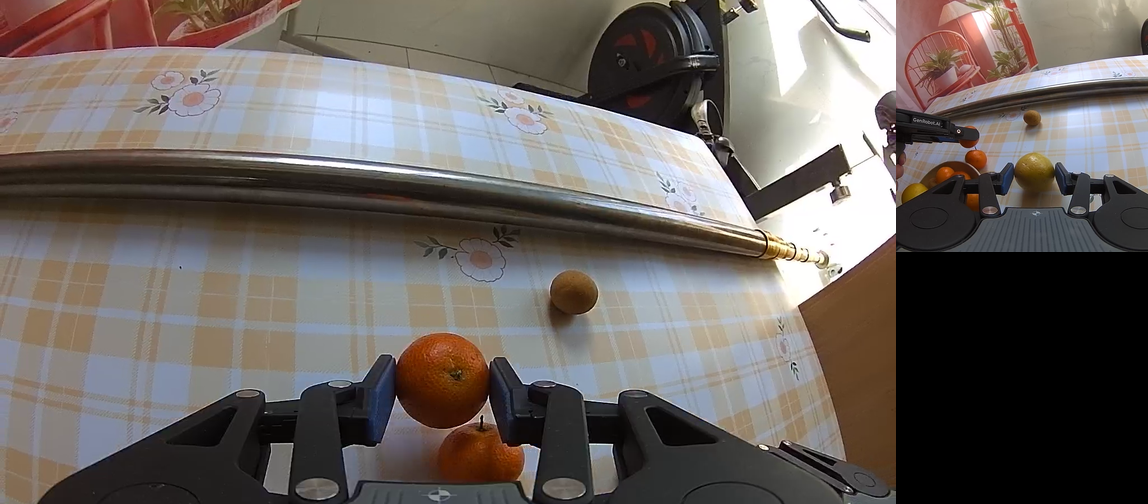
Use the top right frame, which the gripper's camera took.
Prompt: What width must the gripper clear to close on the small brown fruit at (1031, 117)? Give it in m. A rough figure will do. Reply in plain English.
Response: The true width of the small brown fruit at (1031, 117) is 0.03 m.

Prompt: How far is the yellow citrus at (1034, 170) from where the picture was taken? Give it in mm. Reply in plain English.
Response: The camera is separated from the yellow citrus at (1034, 170) by 132 mm.

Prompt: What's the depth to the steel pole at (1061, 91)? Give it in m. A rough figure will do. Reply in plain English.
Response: The steel pole at (1061, 91) sits 0.27 m from the camera.

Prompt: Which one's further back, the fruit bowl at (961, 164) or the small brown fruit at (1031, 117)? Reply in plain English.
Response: For the fruit bowl at (961, 164) versus the small brown fruit at (1031, 117), the deeper object is the small brown fruit.

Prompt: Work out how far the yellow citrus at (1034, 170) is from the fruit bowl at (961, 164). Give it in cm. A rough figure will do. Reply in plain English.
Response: Measured in 3D, the distance from the yellow citrus at (1034, 170) to the fruit bowl at (961, 164) is 14 cm.

